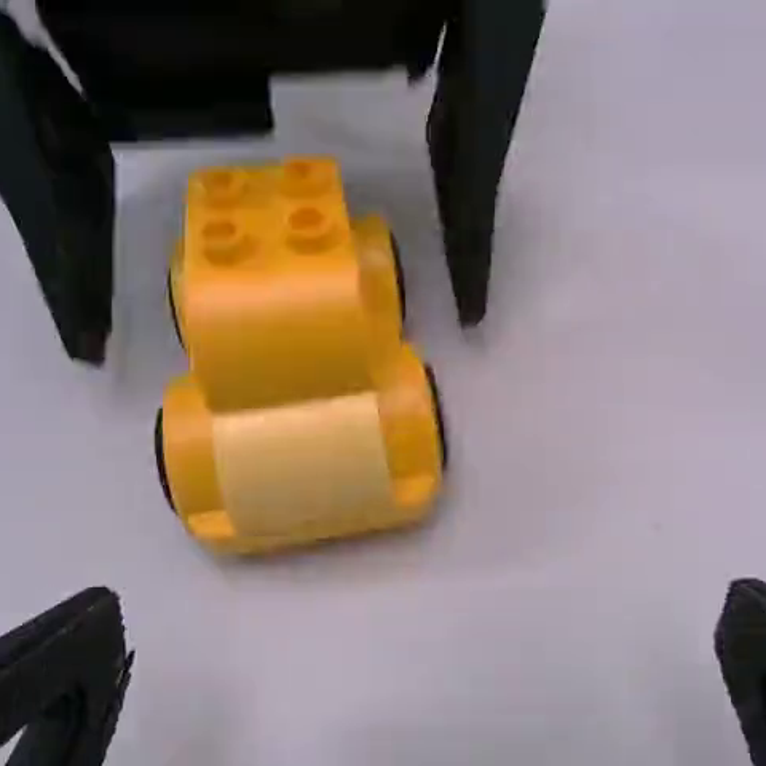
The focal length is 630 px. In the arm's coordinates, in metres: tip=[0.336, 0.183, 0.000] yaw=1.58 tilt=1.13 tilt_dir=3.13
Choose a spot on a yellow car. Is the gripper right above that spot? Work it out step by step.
Yellow car: at (299, 434)
Where the gripper would land: (421, 686)
Gap right in the image ≈ -0.024 m
Gap up in the image ≈ 0.036 m
Image right, in the arm's axes = (cos(yaw), sin(yaw)) = (cos(1.58), sin(1.58)) = (-0.009, 1.000)
Image up, in the arm's axes = (-sin(yaw), cos(yaw)) = (-1.000, -0.009)
Move = gap right · image right + gap up · image up = -0.024 · (-0.009, 1.000) + 0.036 · (-1.000, -0.009) = (-0.036, -0.024) m
Goal = tip + move = (0.336, 0.183) + (-0.036, -0.024) = (0.300, 0.159) m
Length of the move = √((-0.036)² + (-0.024)²) = 0.043 m
Lined up (within 0.02 m)? 0.043 ≥ 0.02, so no
